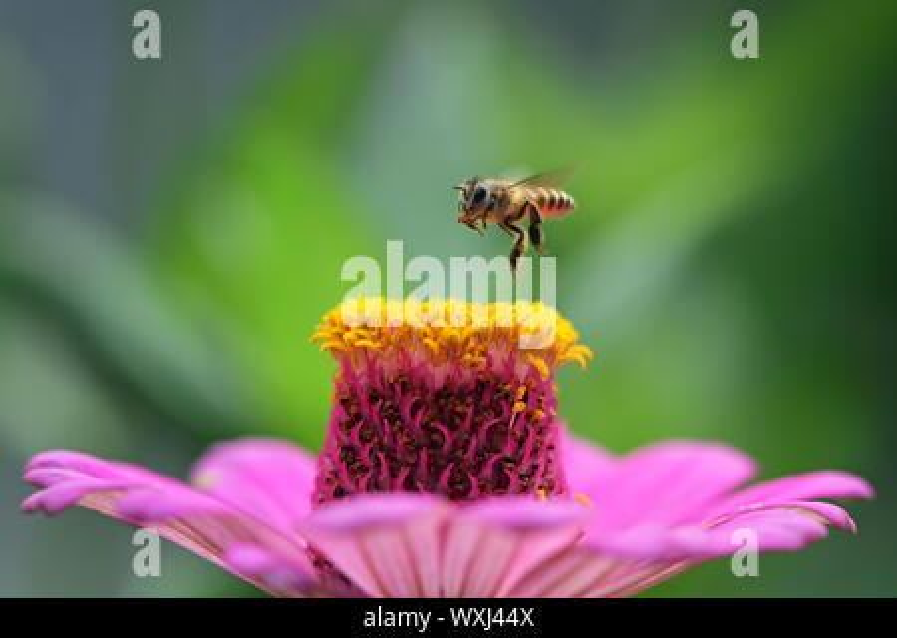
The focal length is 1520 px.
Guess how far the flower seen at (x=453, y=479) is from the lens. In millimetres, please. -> 137 millimetres from the camera.
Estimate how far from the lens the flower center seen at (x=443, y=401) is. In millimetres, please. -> I'd estimate 140 millimetres.
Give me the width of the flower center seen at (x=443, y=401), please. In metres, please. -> Close to 0.025 metres.
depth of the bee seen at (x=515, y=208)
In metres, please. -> It's about 0.155 metres away.
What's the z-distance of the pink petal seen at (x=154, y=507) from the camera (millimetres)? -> Its depth is about 115 millimetres.
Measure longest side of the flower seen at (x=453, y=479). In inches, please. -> It's 3.0 inches long.
